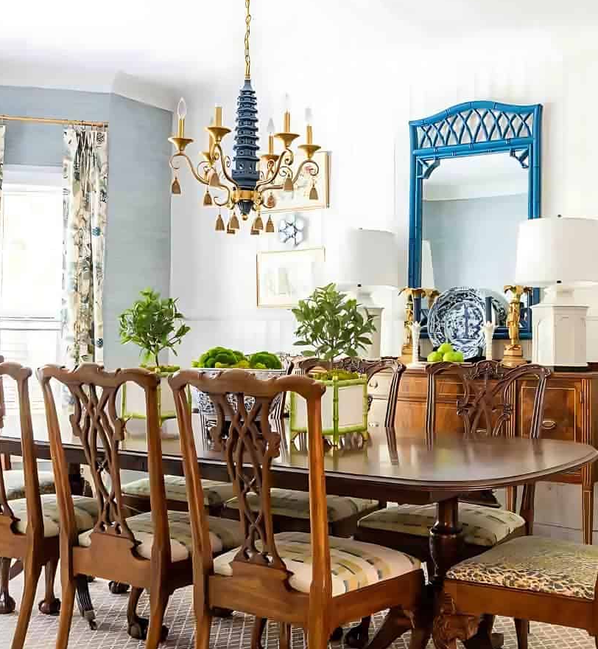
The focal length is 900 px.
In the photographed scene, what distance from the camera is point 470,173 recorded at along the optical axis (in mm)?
5208

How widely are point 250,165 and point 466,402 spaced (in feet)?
4.46

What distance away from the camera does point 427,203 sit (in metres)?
5.36

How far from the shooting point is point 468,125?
5.21 m

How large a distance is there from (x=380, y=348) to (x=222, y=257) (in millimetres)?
1548

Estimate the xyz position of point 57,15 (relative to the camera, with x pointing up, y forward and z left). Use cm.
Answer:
(168, 489, 131)

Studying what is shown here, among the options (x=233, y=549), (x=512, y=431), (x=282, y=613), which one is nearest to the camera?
(x=282, y=613)

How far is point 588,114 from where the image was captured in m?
4.89

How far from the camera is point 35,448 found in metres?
3.21

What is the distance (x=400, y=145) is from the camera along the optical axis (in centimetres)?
549

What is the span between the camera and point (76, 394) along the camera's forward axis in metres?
2.85

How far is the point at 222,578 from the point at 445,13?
3345mm

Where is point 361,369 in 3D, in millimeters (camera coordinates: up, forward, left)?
(-200, 4079, -285)

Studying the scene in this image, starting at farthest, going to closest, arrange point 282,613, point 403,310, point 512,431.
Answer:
point 403,310
point 512,431
point 282,613

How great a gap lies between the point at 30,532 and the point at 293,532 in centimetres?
88

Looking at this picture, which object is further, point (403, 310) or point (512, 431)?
point (403, 310)

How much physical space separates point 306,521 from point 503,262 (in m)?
2.31

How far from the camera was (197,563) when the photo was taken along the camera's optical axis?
2640mm

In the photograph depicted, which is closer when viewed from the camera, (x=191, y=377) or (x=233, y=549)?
(x=191, y=377)

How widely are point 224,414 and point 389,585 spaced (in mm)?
677

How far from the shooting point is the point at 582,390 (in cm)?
435

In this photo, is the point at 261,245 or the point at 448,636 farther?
the point at 261,245

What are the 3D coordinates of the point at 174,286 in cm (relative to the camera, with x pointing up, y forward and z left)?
(27, 650, 89)
